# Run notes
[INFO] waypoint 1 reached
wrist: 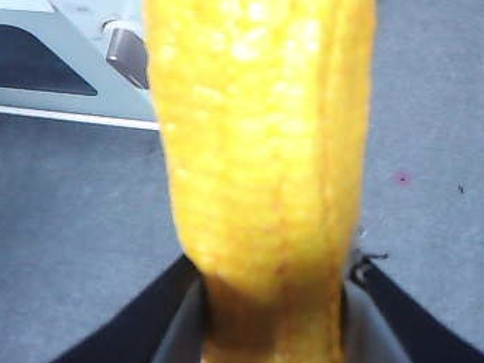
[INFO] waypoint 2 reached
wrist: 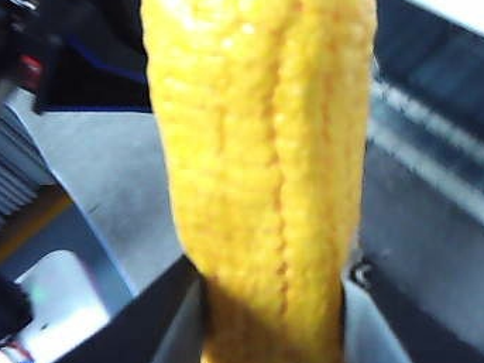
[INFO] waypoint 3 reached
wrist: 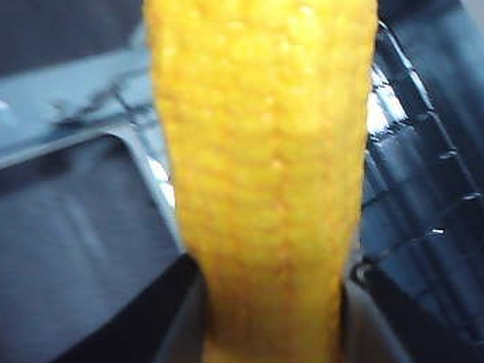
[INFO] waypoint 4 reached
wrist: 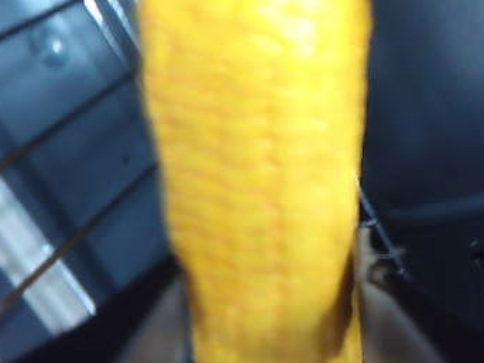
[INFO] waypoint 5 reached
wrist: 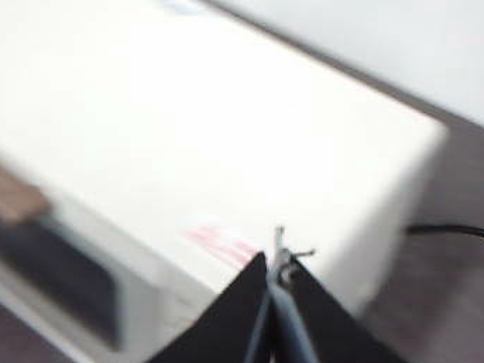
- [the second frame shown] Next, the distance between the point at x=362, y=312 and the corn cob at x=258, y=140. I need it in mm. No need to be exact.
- approx 33 millimetres
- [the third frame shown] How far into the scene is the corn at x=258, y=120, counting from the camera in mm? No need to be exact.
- That's 96 millimetres.
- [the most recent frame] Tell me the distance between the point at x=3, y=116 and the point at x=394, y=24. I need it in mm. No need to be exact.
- About 523 millimetres apart.
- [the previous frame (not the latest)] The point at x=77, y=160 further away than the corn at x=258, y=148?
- Yes.
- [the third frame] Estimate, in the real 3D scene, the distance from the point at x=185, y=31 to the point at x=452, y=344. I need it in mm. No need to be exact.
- About 58 millimetres.
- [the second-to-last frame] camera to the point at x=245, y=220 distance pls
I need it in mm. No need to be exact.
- 104 millimetres, roughly.
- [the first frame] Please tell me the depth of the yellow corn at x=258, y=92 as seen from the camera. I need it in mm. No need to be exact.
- I'd say 96 millimetres.
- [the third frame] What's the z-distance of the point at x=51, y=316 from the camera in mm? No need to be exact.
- 281 millimetres.
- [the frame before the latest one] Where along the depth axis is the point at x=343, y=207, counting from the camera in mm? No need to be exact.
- 106 millimetres from the camera.
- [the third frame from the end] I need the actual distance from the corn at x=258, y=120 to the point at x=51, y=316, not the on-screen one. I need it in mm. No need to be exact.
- About 213 millimetres apart.
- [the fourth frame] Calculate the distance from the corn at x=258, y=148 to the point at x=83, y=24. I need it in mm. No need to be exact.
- Somewhere around 175 millimetres.
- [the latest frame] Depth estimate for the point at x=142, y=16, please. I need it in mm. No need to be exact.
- Approximately 469 millimetres.
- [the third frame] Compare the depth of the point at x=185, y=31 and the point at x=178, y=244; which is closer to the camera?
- Going with the point at x=185, y=31.
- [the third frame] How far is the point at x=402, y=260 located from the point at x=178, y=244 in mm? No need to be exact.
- My estimate is 132 millimetres.
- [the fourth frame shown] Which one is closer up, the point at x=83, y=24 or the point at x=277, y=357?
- Pretty sure it's the point at x=277, y=357.
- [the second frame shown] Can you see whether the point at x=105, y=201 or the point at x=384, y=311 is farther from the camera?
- The point at x=105, y=201 is the farther one.
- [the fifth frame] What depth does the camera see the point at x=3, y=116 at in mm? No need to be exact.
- Roughly 380 millimetres from the viewpoint.
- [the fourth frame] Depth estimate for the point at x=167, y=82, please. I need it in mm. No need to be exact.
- Roughly 99 millimetres from the viewpoint.
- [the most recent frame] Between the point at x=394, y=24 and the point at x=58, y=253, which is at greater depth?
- I'd go with the point at x=394, y=24.
